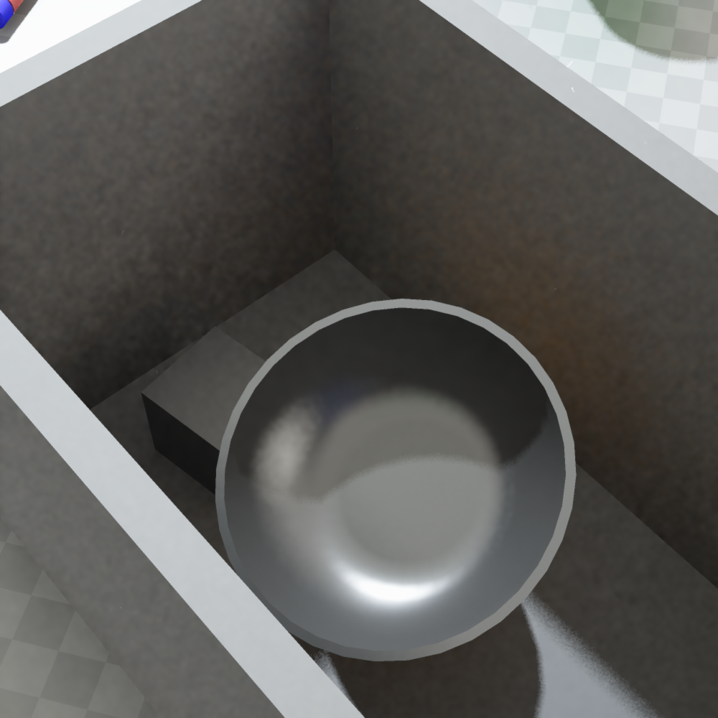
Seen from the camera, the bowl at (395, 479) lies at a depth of 418 millimetres.
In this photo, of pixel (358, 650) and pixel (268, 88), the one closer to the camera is pixel (358, 650).
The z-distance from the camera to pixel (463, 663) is 463 millimetres.
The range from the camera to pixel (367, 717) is 452 millimetres.
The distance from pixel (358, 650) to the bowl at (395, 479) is 63 millimetres.
